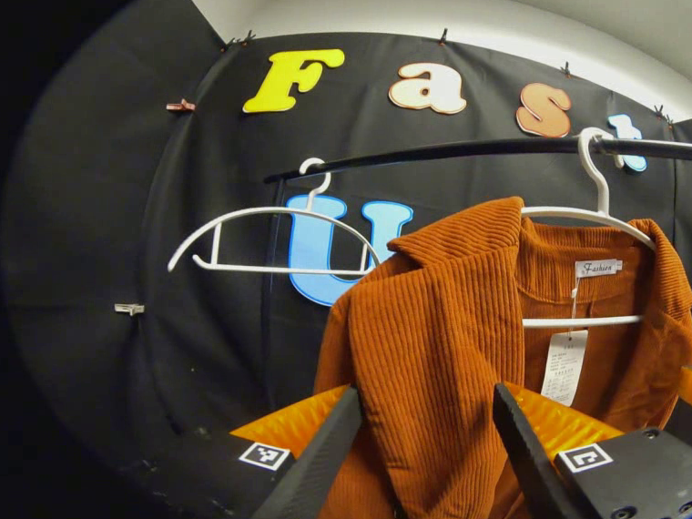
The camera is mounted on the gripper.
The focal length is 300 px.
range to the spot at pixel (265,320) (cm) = 51.8
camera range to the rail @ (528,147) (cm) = 20.4
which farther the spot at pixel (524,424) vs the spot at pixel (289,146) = spot at pixel (289,146)
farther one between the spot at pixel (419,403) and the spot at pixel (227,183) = spot at pixel (227,183)
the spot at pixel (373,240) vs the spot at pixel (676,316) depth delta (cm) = 58.5
